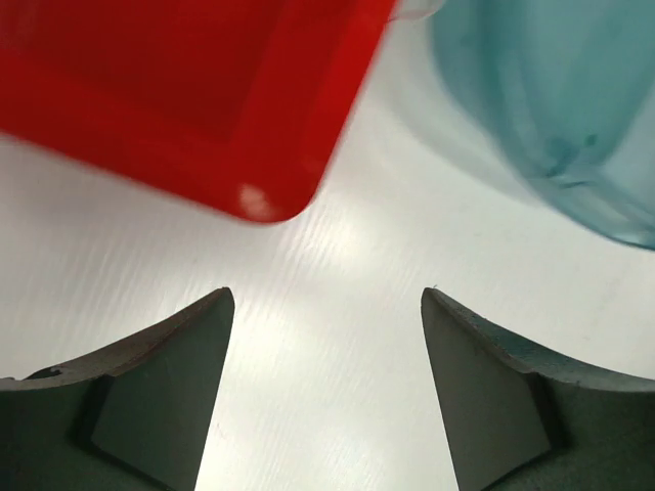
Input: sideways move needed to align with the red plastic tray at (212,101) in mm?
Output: left 47
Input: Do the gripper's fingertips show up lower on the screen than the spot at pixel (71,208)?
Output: yes
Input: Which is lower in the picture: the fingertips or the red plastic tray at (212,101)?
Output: the fingertips
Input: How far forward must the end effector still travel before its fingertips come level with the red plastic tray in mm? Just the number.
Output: 91
